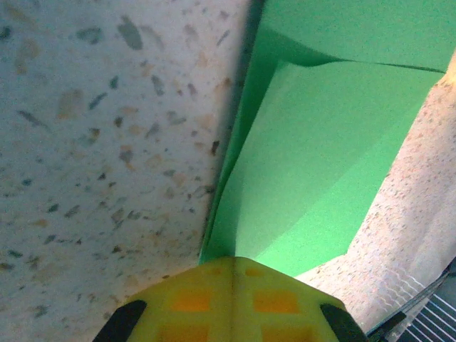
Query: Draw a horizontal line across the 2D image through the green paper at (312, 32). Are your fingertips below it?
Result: yes
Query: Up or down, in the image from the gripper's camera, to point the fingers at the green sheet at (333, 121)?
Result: up
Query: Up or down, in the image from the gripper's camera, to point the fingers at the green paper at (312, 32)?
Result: up
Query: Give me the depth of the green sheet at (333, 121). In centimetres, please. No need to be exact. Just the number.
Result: 8
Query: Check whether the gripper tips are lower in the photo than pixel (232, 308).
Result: no
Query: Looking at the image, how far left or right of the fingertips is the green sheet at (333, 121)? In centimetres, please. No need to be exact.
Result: right: 3
